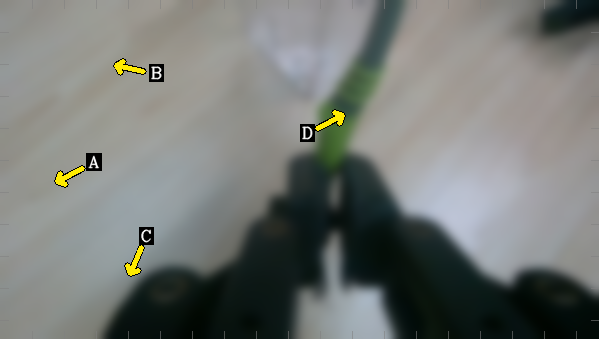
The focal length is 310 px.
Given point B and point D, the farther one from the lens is point B.
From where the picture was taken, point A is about 20 cm away.
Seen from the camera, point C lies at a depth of 19 cm.
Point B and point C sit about 15 cm from each other.
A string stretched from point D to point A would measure 21 cm.
